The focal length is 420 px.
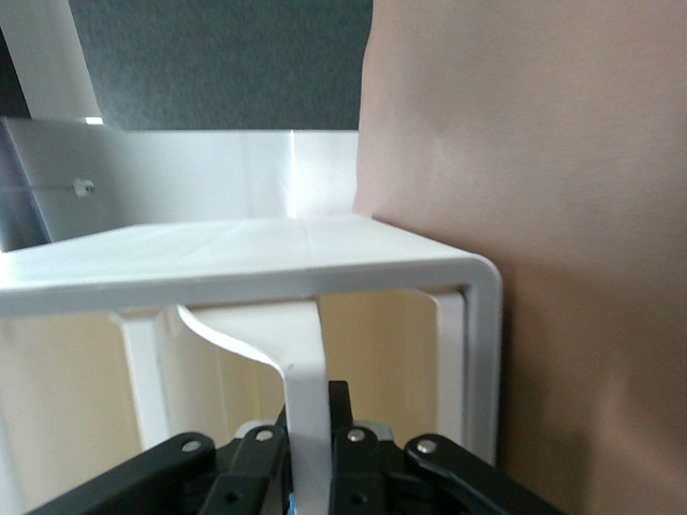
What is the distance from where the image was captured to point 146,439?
182mm

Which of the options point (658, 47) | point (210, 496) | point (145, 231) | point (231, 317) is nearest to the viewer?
point (210, 496)

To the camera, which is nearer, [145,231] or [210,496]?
[210,496]

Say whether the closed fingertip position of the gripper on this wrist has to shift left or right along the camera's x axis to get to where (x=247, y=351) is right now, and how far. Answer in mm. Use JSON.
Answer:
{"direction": "left", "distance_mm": 24}

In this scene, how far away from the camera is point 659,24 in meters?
0.108

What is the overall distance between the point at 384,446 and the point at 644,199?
10.1 centimetres

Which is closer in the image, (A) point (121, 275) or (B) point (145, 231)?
(A) point (121, 275)

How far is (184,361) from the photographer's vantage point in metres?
0.191

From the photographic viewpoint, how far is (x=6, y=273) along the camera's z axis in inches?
7.61

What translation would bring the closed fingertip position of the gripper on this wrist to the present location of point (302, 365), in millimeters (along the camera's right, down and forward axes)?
(-3, -31, -39)

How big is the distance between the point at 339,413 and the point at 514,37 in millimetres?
170

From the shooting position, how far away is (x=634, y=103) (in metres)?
0.116

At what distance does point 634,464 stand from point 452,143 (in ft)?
0.612

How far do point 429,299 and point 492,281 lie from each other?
1.16 inches

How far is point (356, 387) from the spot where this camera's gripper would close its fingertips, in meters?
0.081

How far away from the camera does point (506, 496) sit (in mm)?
92

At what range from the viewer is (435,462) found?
10.4 cm

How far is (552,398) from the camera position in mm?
161

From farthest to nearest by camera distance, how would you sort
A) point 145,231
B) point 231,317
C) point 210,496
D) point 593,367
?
point 145,231 → point 231,317 → point 593,367 → point 210,496

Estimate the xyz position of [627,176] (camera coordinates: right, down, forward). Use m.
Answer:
(0.082, -0.025, 0.120)

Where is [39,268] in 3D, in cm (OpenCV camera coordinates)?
(-14.8, 0.3, 19.9)

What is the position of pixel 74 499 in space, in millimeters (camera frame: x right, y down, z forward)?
(-61, 53, 93)

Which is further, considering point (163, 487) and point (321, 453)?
point (321, 453)

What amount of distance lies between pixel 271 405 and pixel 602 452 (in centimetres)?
16.5

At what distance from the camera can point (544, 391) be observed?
0.166 m

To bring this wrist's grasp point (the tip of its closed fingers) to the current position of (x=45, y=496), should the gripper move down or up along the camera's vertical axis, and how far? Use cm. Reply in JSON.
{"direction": "down", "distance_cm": 4.9}

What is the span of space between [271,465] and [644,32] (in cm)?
15.2
